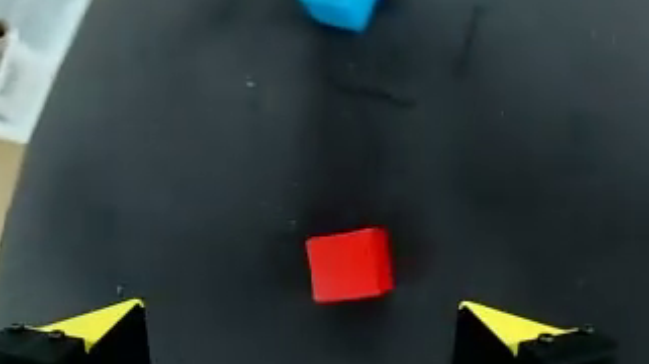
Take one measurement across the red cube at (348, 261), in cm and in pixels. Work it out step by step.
True size: about 2.9 cm
Edge pixels: (345, 234), (354, 298)
Apparent size = sqrt((354 - 345)^2 + (298 - 234)^2) = 65 px
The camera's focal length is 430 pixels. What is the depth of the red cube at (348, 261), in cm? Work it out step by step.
Distance = focal length * true size / apparent size = 430 * 2.9 / 65 = 19.2 cm
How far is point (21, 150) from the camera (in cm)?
163.3
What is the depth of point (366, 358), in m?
0.195
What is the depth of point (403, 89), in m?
0.218
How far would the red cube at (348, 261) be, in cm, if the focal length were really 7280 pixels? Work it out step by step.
Distance = focal length * true size / apparent size = 7280 * 2.9 / 65 = 324.8 cm
